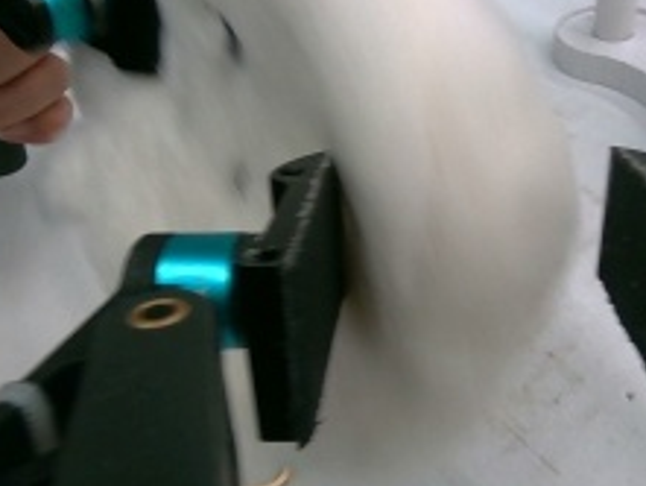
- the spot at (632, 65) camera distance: 0.275 m
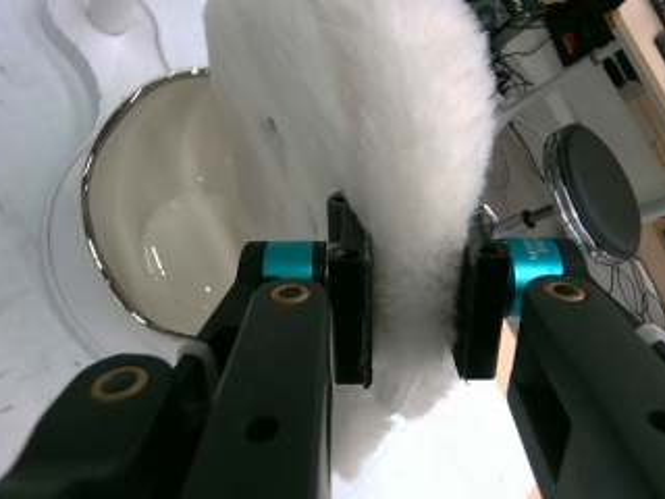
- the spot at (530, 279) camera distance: 0.083 m
